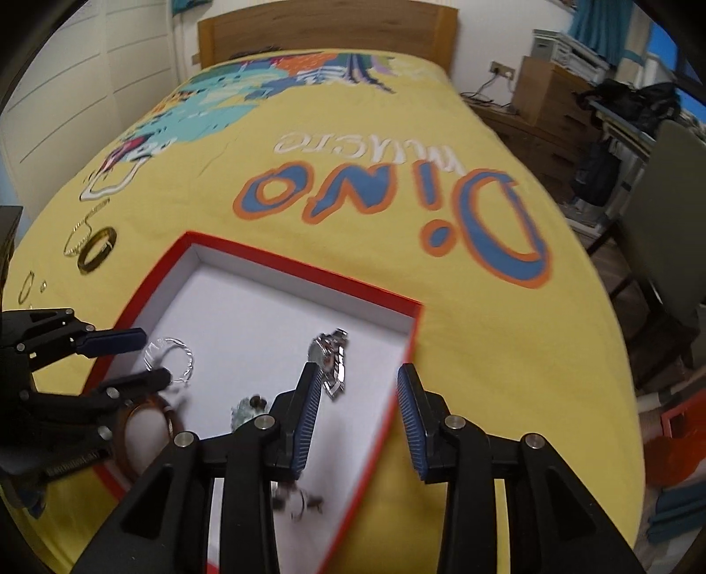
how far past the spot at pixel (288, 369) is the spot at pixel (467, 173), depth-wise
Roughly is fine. approximately 0.16 m
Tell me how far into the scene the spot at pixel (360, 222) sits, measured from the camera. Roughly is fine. approximately 0.25 m
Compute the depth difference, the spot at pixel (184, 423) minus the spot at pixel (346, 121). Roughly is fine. approximately -0.30 m
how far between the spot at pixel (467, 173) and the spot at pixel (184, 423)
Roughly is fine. approximately 0.43 m
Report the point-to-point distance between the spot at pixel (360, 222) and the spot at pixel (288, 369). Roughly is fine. approximately 0.15 m
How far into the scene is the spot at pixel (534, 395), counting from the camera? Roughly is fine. approximately 0.17 m
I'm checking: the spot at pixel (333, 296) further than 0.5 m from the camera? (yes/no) no
